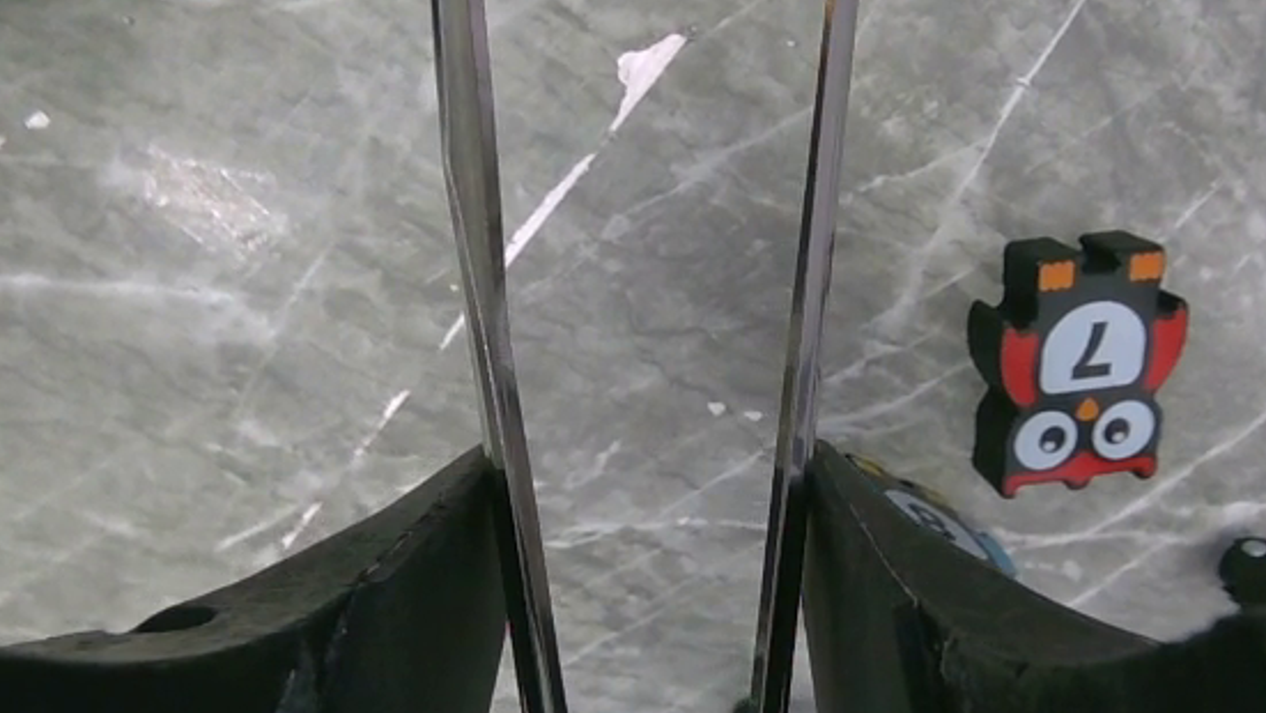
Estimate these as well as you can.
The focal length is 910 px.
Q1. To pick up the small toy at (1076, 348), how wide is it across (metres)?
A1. Close to 0.054 metres.

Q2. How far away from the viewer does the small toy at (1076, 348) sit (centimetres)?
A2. Approximately 23.8 centimetres.

